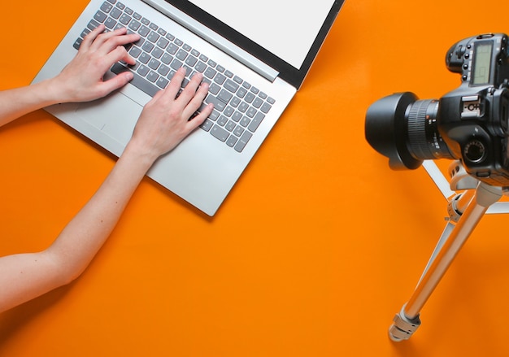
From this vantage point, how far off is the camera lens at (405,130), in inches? 42.8 inches
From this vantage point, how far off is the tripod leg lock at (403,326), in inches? 47.8 inches
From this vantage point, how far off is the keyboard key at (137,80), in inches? 51.0 inches
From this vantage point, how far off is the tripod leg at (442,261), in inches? 45.7 inches
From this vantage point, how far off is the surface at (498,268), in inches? 50.3 inches
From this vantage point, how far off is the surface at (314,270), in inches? 50.1 inches
